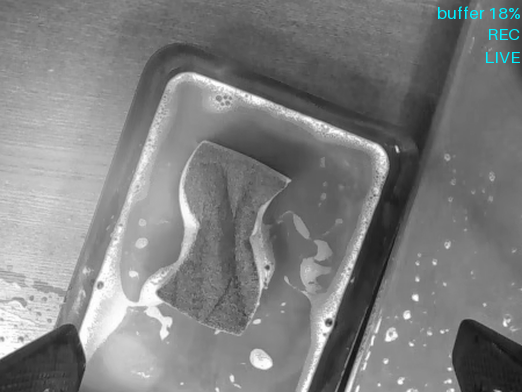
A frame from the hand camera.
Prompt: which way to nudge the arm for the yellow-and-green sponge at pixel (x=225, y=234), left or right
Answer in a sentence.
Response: I'd say left.

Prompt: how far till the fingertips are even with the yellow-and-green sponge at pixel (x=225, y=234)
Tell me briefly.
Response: Close to 14.6 centimetres.

